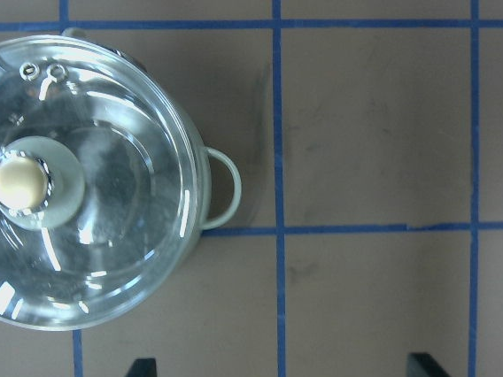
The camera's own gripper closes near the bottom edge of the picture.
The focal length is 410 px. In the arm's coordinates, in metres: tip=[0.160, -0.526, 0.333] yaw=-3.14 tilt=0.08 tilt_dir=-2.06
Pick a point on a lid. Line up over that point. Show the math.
Lid: at (80, 173)
Where the gripper would land: (249, 255)
Error right in the picture ≈ -0.139 m
Error up in the picture ≈ 0.088 m
Picture right, in the arm's axes = (cos(yaw), sin(yaw)) = (cos(-3.14), sin(-3.14)) = (-1.000, -0.002)
Picture up, in the arm's axes = (-sin(yaw), cos(yaw)) = (0.002, -1.000)
Move = error right · picture right + error up · picture up = -0.139 · (-1.000, -0.002) + 0.088 · (0.002, -1.000) = (0.139, -0.088) m
New position = tip + move = (0.160, -0.526) + (0.139, -0.088) = (0.299, -0.614) m
Distance to move = √(0.139² + (-0.088)²) = 0.165 m
Lined up before moving (within 0.02 m)? 0.165 ≥ 0.02, so no
